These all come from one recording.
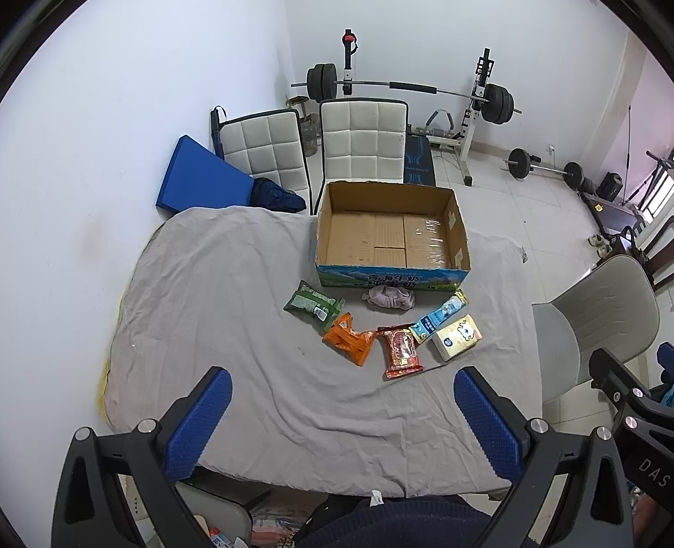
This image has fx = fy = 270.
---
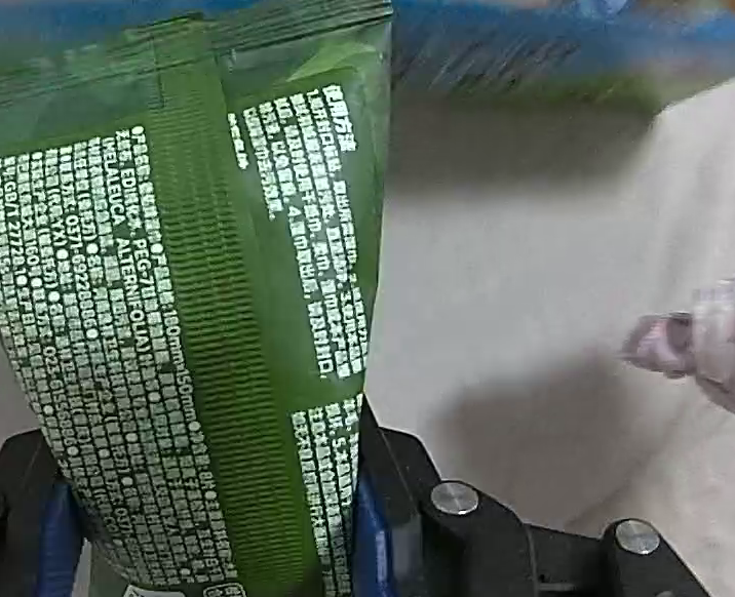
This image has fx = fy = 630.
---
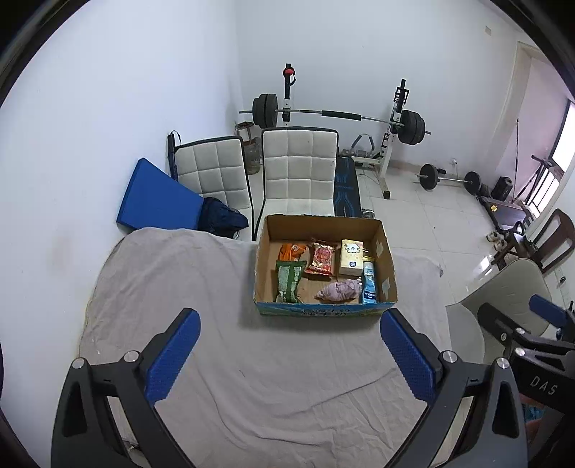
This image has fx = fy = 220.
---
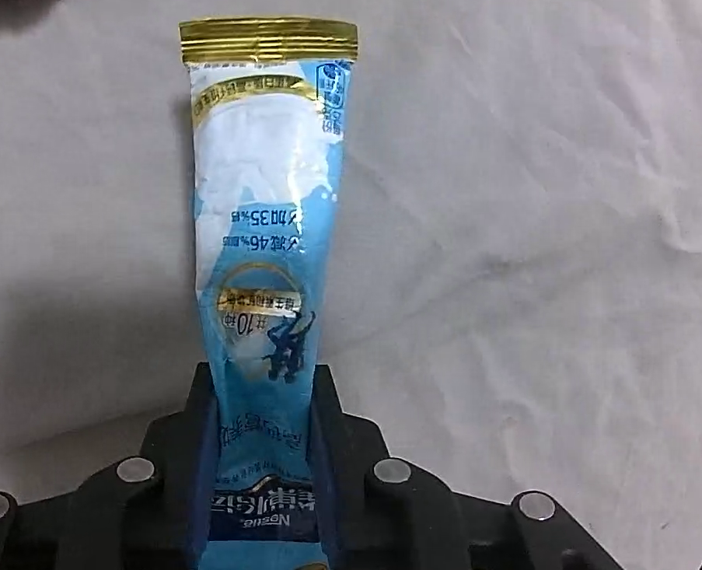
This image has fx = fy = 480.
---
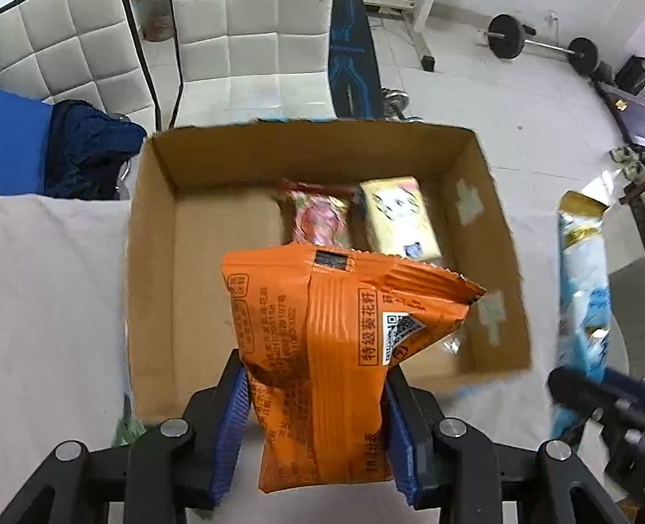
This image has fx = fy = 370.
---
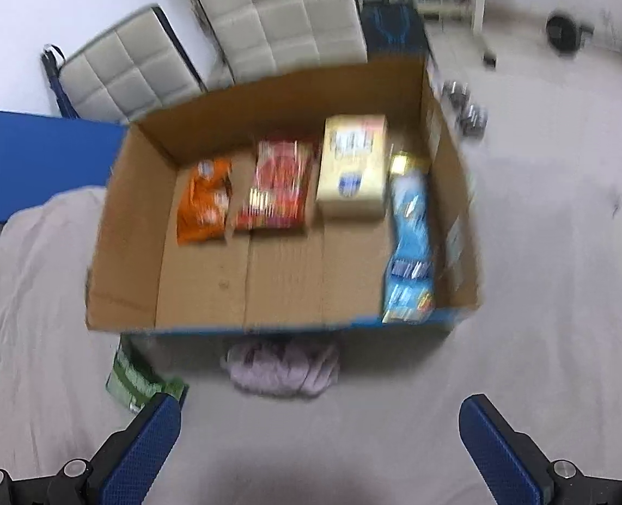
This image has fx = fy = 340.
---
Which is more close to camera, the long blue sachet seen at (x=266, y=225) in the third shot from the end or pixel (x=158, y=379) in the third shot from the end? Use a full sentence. Looking at the long blue sachet seen at (x=266, y=225) in the third shot from the end and pixel (x=158, y=379) in the third shot from the end, what sits nearer the lens is the long blue sachet seen at (x=266, y=225) in the third shot from the end.
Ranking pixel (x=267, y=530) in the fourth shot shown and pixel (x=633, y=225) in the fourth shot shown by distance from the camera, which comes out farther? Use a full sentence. When pixel (x=267, y=530) in the fourth shot shown and pixel (x=633, y=225) in the fourth shot shown are compared by camera distance, the farther is pixel (x=633, y=225) in the fourth shot shown.
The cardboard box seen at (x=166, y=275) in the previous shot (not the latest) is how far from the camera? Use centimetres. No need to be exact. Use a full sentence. The cardboard box seen at (x=166, y=275) in the previous shot (not the latest) sits 34 cm from the camera.
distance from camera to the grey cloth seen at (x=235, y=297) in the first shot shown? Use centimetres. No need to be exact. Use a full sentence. The grey cloth seen at (x=235, y=297) in the first shot shown appears at a camera distance of 62 cm.
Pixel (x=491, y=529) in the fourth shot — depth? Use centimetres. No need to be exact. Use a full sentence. The depth at pixel (x=491, y=529) in the fourth shot is 7 cm.
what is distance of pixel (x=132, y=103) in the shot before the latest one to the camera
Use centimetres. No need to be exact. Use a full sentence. Seen from the camera, pixel (x=132, y=103) in the shot before the latest one lies at a depth of 77 cm.
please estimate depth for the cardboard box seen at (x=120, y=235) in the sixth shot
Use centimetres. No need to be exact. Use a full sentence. The range from the camera to the cardboard box seen at (x=120, y=235) in the sixth shot is 32 cm.
